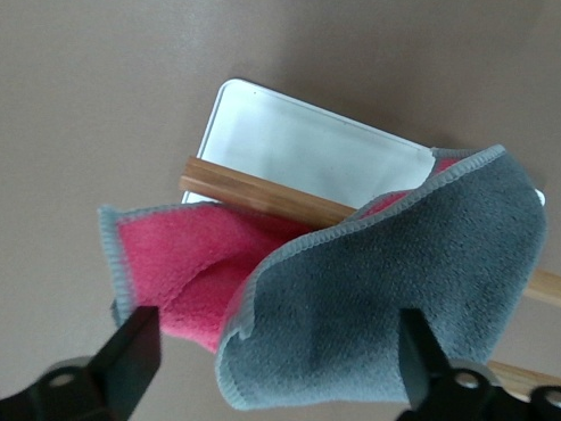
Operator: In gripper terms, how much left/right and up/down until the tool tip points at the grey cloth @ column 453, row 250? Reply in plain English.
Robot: 6.6 cm to the right and 2.4 cm up to line up with the grey cloth @ column 453, row 250.
